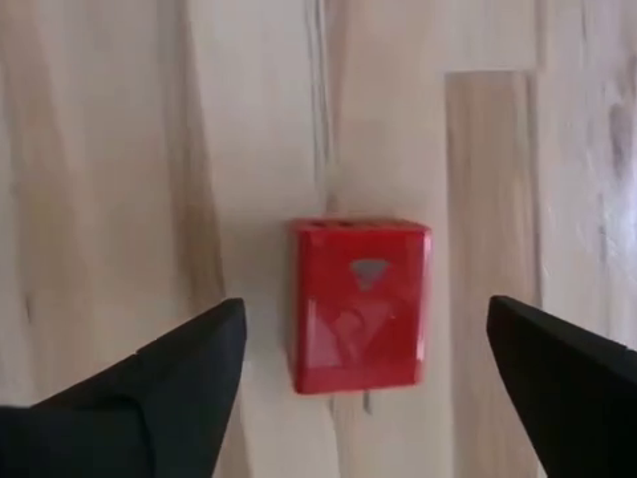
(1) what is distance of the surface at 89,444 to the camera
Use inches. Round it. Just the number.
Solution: 2
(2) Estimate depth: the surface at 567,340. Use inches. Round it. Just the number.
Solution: 3
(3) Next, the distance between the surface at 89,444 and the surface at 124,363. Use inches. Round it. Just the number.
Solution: 1
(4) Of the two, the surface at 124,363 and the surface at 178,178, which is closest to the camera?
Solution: surface at 124,363
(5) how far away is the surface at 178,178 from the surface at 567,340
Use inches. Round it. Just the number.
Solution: 5
